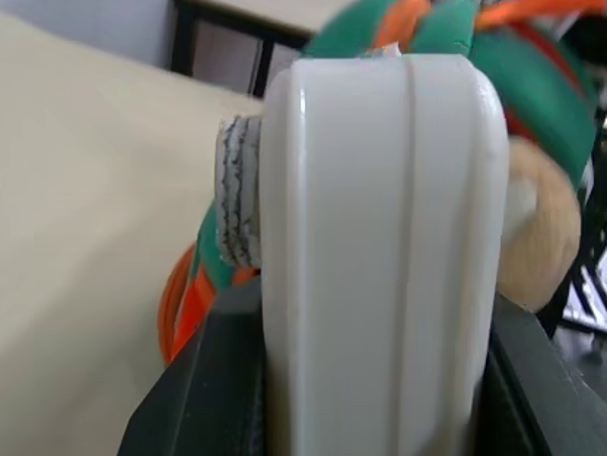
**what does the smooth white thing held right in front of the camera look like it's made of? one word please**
plastic

**From where this photo was taken, how far away is the spot located at column 378, row 316 in inches? Reply in plain English.**
Its depth is about 2.5 inches.

**Point column 253, row 205: less than 1.2 inches from camera?**
No

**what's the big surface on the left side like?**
a plain cream-coloured surface

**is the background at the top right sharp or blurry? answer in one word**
blurry

**What's the range from the camera to point column 54, row 282 in inches? Reply in plain English.**
Its depth is about 13.6 inches.

**Let me know the depth of point column 378, row 255. (Unit: inches) Reply in plain English.**
2.5 inches or so.

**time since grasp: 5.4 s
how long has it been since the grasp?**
5.4 seconds

